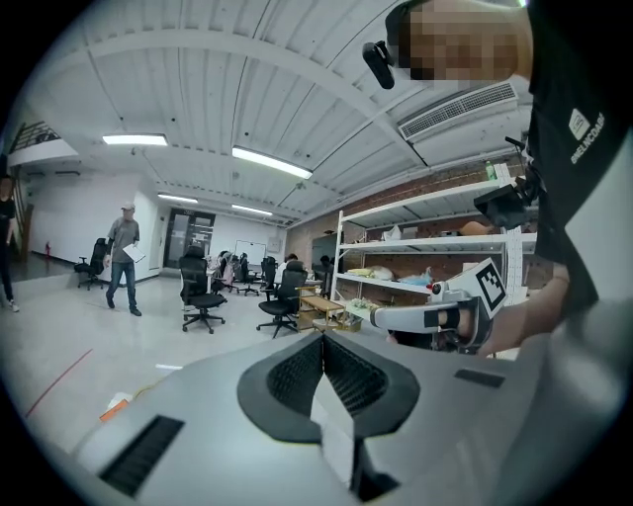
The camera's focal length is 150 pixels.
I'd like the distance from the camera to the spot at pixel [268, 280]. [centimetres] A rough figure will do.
314 cm
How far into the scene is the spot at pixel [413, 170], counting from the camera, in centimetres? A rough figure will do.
173 cm
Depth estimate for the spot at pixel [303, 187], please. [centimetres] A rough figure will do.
252 cm
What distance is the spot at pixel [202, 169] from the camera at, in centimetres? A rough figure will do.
245 cm
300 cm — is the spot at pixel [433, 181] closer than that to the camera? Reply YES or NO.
YES
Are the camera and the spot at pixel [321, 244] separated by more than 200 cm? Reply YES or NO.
YES
